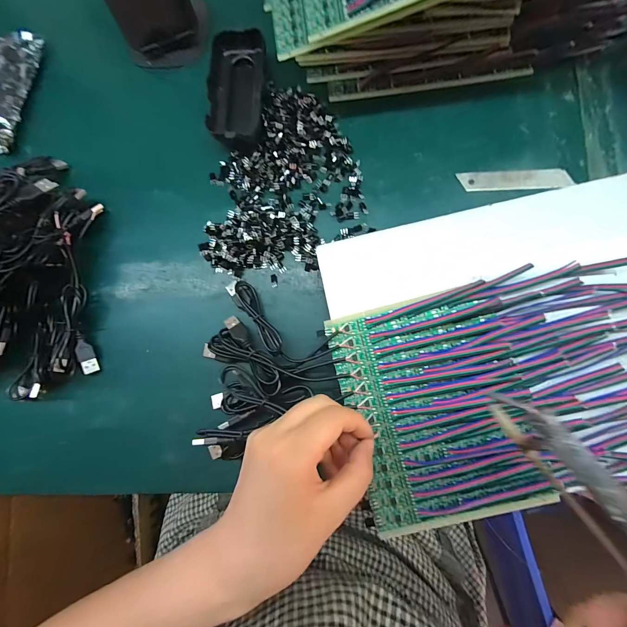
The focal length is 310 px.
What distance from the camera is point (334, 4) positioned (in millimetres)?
234

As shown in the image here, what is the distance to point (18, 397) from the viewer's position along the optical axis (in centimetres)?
28.8

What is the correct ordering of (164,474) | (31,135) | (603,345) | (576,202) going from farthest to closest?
(31,135), (164,474), (576,202), (603,345)

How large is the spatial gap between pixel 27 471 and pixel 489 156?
1.697 ft

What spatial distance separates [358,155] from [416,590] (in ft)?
1.349

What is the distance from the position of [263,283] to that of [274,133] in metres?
0.149

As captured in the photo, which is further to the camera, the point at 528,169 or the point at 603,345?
the point at 528,169

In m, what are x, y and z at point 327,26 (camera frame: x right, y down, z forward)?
(0.010, -0.217, 0.235)

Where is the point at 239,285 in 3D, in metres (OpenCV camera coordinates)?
(-0.070, -0.026, 0.292)

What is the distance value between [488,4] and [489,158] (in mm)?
111

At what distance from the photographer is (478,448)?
0.759ft

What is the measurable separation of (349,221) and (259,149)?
0.375 ft

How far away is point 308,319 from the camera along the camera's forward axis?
0.938 ft

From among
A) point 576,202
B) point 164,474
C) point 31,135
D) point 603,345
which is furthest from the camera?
point 31,135

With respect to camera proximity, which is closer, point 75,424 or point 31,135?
point 75,424

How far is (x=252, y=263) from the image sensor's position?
0.293m

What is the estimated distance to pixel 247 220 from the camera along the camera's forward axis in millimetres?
296

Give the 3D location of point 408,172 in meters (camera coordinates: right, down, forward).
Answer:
(0.091, -0.135, 0.299)

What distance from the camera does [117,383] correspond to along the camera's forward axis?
0.968ft

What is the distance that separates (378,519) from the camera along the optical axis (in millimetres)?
232

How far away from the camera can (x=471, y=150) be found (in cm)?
29.7

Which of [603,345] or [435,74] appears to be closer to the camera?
[603,345]

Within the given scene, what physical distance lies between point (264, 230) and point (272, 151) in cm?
8.3
